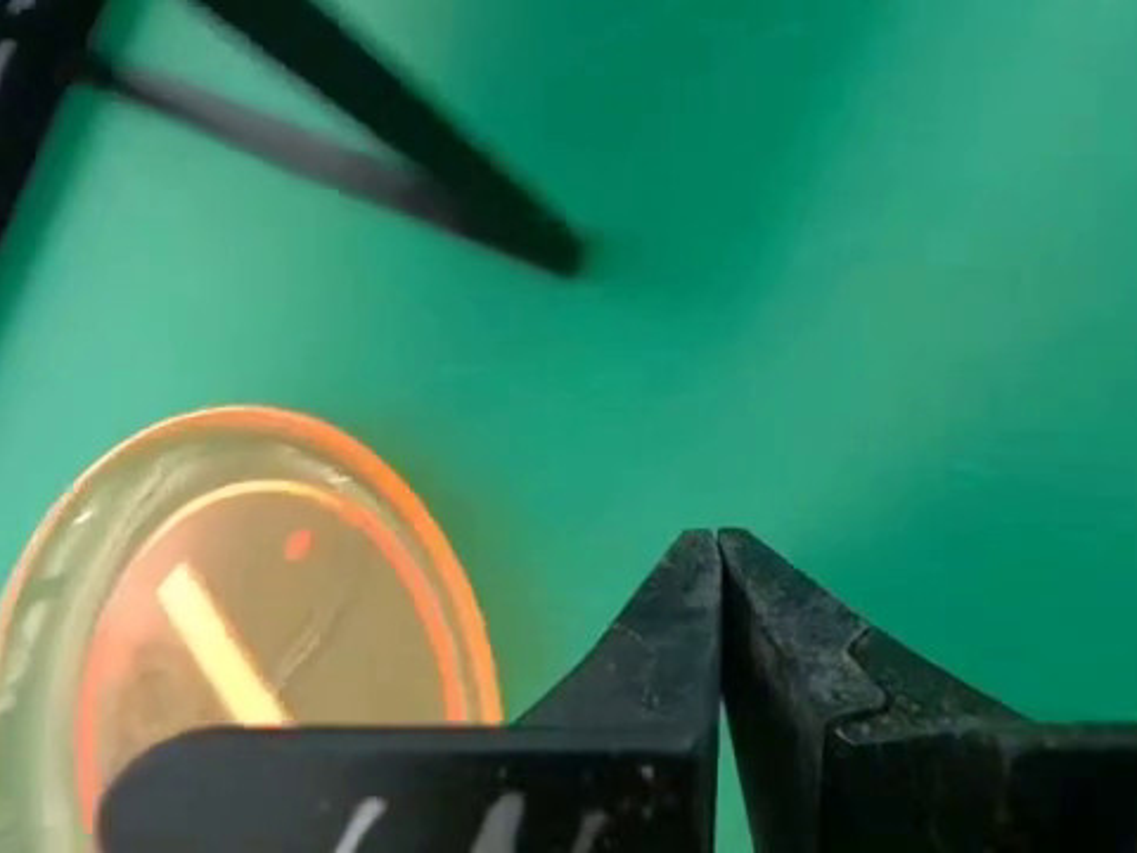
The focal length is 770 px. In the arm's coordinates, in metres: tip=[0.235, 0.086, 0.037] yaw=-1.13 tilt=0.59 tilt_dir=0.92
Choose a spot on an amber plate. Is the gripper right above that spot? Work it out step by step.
Amber plate: at (240, 629)
Spot straight below the gripper: (773, 565)
Error right in the picture ≈ -0.143 m
Error up in the picture ≈ -0.017 m
Picture right, in the arm's axes = (cos(yaw), sin(yaw)) = (cos(-1.13), sin(-1.13)) = (0.427, -0.904)
Picture up, in the arm's axes = (-sin(yaw), cos(yaw)) = (0.904, 0.427)
Move = error right × picture right + error up × picture up = -0.143 × (0.427, -0.904) + (-0.017) × (0.904, 0.427) = (-0.076, 0.122) m
Goal = tip + move = (0.235, 0.086) + (-0.076, 0.122) = (0.159, 0.208) m
Length of the move = √((-0.076)² + 0.122²) = 0.144 m
Lined up (within 0.02 m)? 0.144 ≥ 0.02, so no
